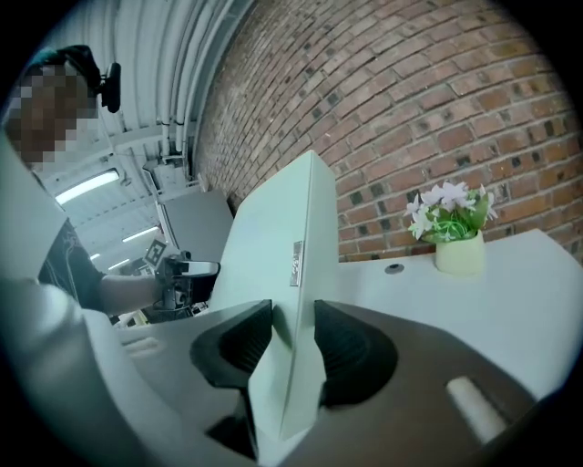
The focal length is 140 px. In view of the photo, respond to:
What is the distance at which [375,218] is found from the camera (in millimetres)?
429

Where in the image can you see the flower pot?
(459, 240)

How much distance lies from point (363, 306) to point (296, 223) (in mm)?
288

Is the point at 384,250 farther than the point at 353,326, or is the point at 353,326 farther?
the point at 384,250

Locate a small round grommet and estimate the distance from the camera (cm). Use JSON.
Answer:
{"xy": [393, 269], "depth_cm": 34.4}

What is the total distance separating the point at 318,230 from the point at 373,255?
459 mm

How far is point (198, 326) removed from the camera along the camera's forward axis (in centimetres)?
5.6

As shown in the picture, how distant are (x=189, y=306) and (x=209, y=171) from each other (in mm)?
1652

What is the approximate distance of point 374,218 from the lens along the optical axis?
431mm

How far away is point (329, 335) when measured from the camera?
0.08 m

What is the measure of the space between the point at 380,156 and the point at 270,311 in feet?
1.58

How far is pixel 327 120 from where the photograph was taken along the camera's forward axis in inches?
16.11

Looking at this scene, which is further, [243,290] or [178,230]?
[178,230]

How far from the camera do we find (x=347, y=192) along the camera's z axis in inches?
18.55

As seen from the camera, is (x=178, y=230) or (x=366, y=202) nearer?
(x=366, y=202)

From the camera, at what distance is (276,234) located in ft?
0.46

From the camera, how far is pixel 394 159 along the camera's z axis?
32.2 centimetres

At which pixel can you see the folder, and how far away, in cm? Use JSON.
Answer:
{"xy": [286, 265], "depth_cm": 12.2}

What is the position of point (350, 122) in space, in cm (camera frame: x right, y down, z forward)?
(19.5, -36.3, 36.2)

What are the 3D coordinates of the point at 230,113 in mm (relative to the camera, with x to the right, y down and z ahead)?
(-443, -871, 772)
